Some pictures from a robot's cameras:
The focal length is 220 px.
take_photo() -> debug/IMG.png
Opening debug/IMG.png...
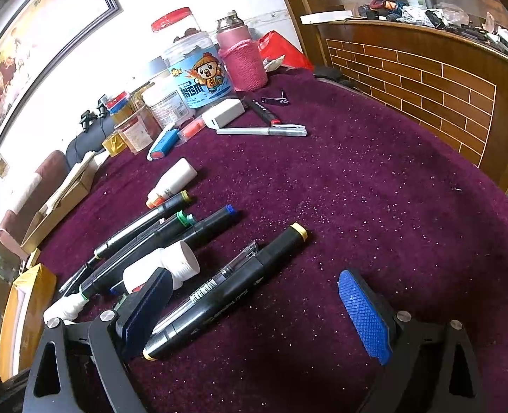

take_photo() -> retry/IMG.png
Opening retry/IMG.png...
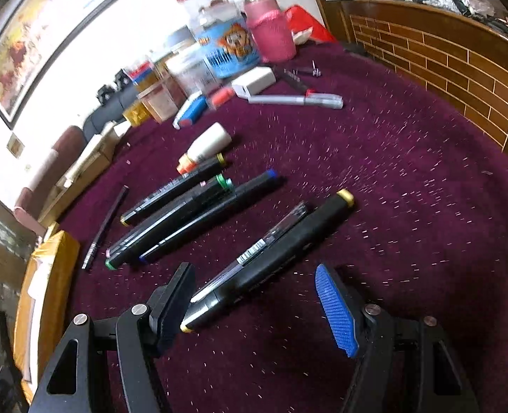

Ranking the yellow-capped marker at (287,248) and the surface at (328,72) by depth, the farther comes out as the surface at (328,72).
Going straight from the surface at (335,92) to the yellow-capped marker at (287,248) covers twenty-two centimetres.
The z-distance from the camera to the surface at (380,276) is eleven centimetres.
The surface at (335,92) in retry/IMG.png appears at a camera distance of twenty-four centimetres.
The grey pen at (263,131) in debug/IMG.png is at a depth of twenty-seven centimetres.
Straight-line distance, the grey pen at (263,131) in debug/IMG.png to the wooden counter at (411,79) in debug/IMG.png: seventy-three centimetres.
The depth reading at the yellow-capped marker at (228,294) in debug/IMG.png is thirteen centimetres.
